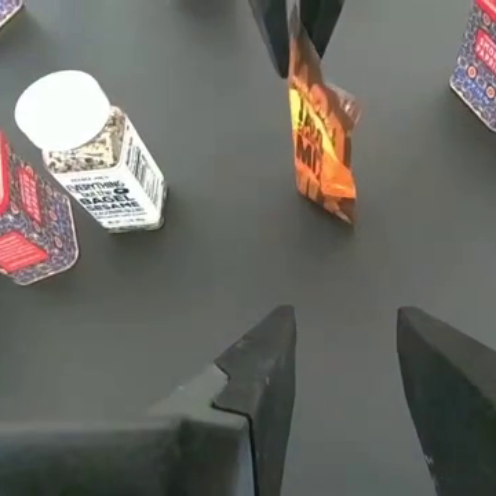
How far away from the viewer does the brown packet at (324, 108) sit?
=> About 22.5 centimeters
How much jaw opening does the white-lidded jar at (73, 124) require?
=> About 5.2 centimeters
From end to end, how long is the white-lidded jar at (73, 124)?
=> About 11.1 centimeters
